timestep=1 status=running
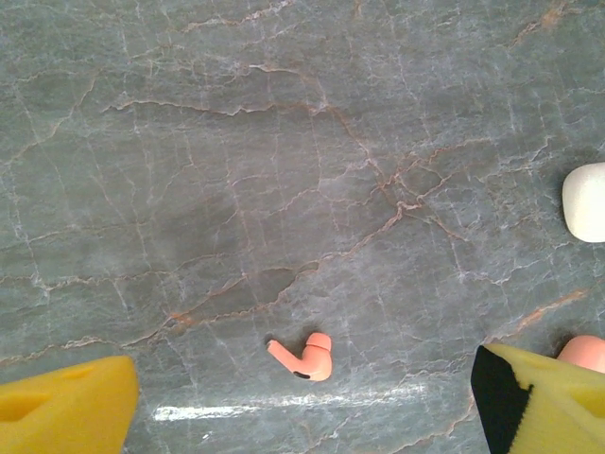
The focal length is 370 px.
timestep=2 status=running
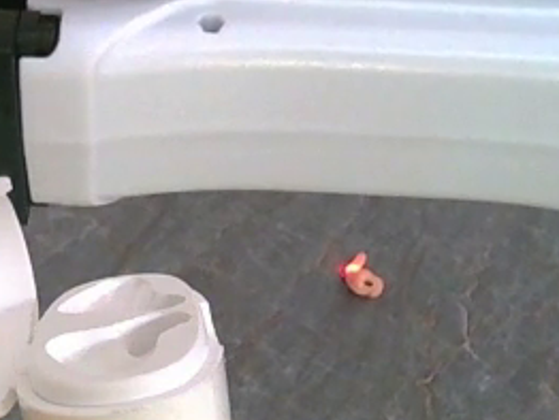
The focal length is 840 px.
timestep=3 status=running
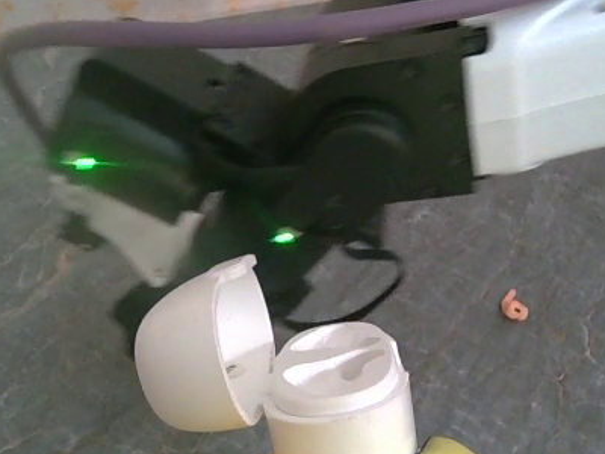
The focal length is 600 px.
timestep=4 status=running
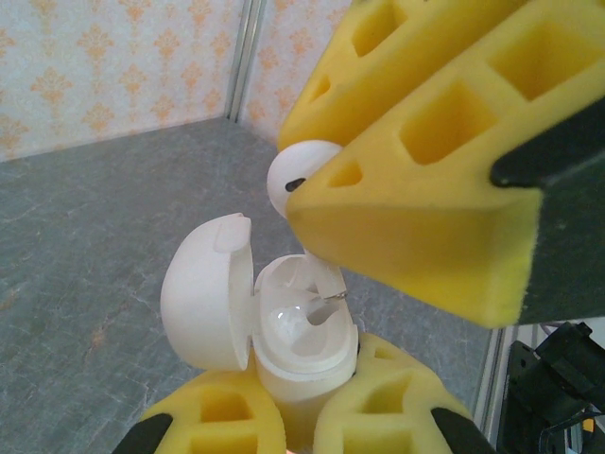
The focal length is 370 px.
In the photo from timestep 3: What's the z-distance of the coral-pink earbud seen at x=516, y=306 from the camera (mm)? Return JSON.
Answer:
{"estimate_mm": 483}
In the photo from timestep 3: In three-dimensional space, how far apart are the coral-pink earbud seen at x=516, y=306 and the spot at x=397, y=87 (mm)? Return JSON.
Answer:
{"estimate_mm": 346}
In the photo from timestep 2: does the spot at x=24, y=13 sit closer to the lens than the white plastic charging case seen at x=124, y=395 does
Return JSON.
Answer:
{"estimate": false}
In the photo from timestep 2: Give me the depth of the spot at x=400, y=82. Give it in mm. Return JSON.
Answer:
{"estimate_mm": 197}
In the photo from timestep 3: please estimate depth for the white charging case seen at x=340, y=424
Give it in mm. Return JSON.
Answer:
{"estimate_mm": 72}
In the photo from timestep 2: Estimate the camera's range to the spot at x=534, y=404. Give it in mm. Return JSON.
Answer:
{"estimate_mm": 516}
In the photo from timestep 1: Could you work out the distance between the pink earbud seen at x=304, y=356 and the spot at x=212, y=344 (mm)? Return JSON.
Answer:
{"estimate_mm": 44}
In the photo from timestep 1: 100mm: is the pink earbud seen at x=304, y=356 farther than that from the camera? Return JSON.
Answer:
{"estimate": true}
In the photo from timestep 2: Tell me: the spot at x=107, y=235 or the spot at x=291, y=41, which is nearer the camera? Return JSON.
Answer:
{"estimate": "spot at x=291, y=41"}
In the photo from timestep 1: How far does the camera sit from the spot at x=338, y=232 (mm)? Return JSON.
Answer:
{"estimate_mm": 189}
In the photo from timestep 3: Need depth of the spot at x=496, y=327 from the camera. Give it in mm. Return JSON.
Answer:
{"estimate_mm": 477}
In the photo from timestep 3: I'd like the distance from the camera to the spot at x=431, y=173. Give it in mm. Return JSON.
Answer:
{"estimate_mm": 209}
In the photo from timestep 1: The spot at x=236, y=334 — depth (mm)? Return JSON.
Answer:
{"estimate_mm": 177}
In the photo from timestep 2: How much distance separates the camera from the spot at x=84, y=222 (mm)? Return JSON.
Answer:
{"estimate_mm": 474}
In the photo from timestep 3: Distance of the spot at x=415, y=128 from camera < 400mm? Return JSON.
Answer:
{"estimate": true}
